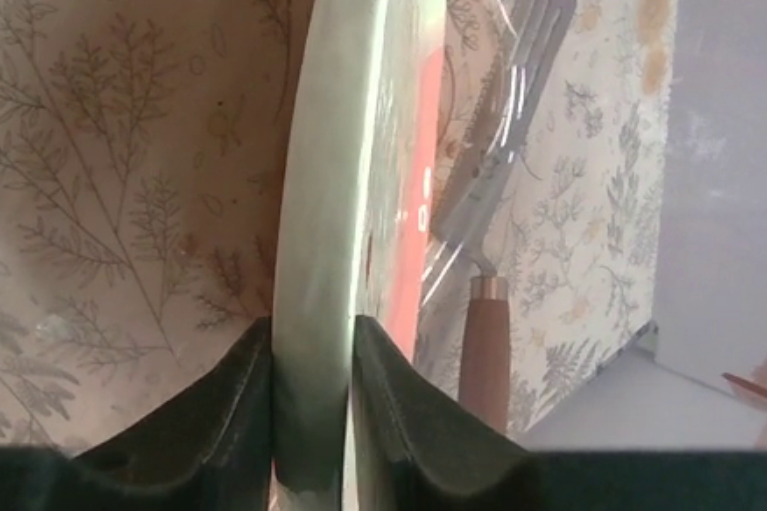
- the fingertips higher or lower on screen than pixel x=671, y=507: Higher
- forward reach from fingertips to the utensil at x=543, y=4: 22 cm
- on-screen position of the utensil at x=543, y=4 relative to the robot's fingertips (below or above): Above
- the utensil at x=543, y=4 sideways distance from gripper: Right 11 cm
